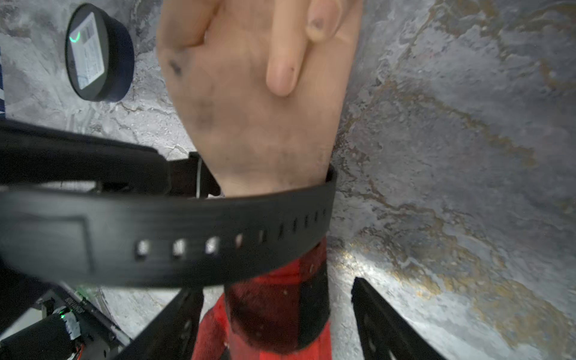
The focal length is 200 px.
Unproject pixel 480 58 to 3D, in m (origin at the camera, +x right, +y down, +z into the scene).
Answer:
(0.099, -0.054, 0.098)

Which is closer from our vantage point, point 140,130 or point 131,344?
point 131,344

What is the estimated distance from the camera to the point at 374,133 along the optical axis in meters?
0.12

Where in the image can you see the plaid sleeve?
(265, 337)

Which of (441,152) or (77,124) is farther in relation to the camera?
(77,124)

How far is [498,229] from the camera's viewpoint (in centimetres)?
10.1

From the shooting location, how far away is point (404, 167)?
0.11 metres

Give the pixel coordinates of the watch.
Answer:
(249, 236)

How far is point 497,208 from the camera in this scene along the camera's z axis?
0.329 ft

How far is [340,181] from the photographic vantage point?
0.423ft

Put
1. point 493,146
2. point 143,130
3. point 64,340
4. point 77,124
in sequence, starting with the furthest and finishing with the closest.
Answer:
point 64,340, point 77,124, point 143,130, point 493,146

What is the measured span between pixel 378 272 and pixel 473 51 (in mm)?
121

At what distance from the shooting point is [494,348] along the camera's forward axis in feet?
0.34

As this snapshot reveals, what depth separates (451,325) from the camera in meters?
0.11

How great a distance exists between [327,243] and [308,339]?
51 mm

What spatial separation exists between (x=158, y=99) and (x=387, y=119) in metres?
0.19

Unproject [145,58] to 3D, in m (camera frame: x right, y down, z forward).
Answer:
(-0.126, -0.103, 0.190)

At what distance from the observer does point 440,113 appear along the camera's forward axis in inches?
4.18

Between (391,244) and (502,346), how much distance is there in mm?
67
